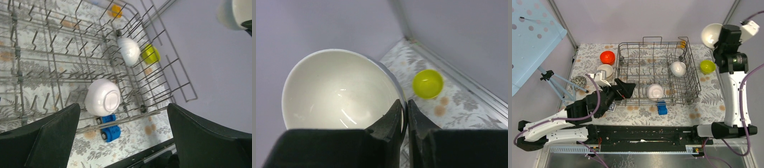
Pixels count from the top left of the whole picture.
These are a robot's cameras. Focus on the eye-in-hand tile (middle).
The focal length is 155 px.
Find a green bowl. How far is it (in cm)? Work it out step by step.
Position in the image: (427, 83)
Edges: (412, 84), (443, 84)
Size in pixels = 443 − 412 = 31 px
Actual size ≈ 11.4 cm
Distance = focal length × actual size / size in pixels = 155 × 11.4 / 31 = 57.0 cm
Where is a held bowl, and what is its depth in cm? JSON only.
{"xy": [338, 93], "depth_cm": 17.6}
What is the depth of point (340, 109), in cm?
18.0
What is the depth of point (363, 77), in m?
0.17
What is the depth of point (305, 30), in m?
0.45
